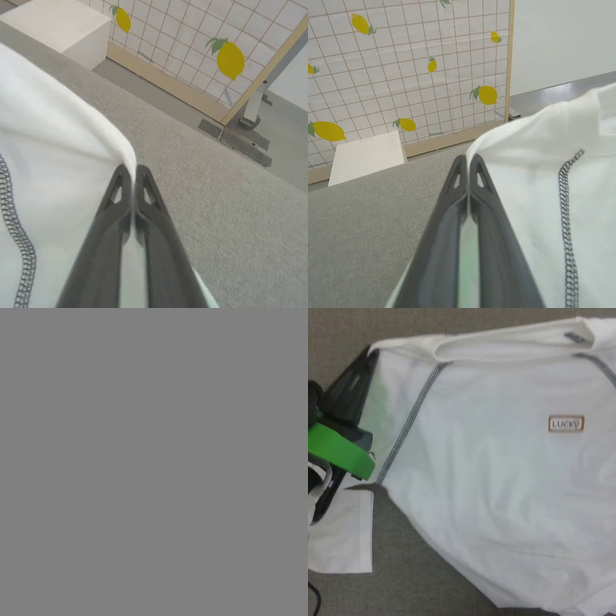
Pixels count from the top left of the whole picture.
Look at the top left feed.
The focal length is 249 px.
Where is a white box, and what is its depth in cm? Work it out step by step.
Pixel: (58, 23)
Edges: (26, 2), (107, 48)
Size in pixels = √((107 - 26)² + (48 - 2)²) = 93 px
Physical size ≈ 27.1 cm
Distance from the camera = focal length × physical size / size in pixels = 249 × 27.1 / 93 = 72.6 cm
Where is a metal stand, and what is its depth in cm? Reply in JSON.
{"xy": [255, 113], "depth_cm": 74.9}
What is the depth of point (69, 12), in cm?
73.9
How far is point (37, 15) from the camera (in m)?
0.703
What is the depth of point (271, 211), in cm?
24.5
